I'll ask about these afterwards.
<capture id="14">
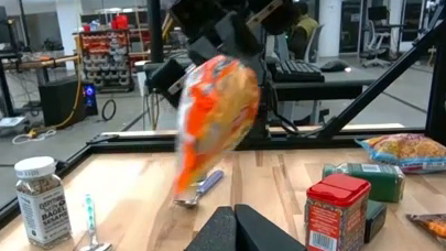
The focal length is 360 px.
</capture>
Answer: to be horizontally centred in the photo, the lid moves right.
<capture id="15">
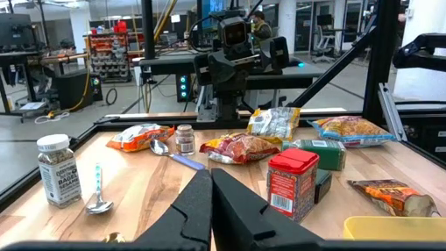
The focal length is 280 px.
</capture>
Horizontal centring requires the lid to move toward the right.
